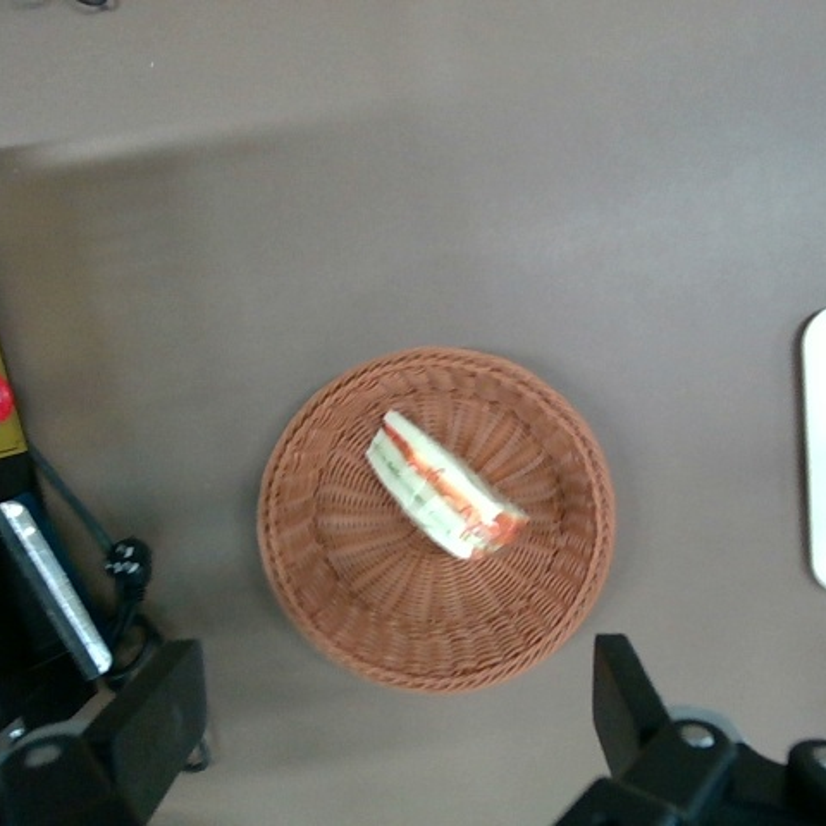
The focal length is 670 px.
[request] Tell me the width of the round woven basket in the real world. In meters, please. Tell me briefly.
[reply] Something like 0.292 metres.
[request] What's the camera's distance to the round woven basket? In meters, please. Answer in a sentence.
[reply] The camera is 0.607 metres from the round woven basket.
